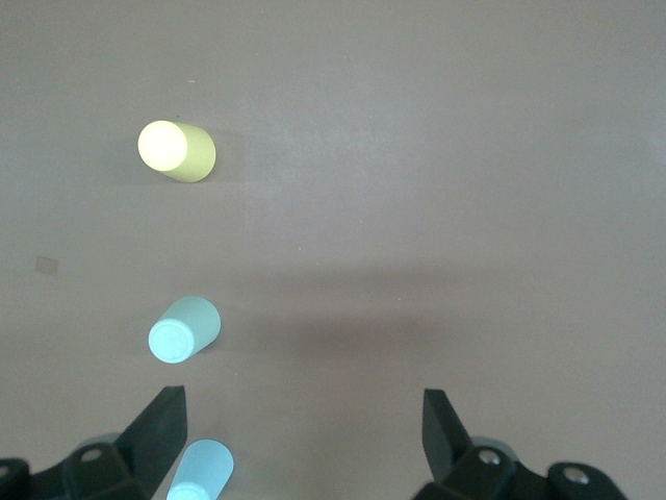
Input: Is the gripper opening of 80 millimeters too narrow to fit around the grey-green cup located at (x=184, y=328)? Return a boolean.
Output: false
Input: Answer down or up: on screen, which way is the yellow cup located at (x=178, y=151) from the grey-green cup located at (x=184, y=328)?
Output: up
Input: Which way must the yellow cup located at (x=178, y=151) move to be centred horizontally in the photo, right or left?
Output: right
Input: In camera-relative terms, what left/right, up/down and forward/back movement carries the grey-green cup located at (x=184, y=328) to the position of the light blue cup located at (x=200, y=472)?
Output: right: 2 millimeters, then down: 201 millimeters, then forward: 46 millimeters
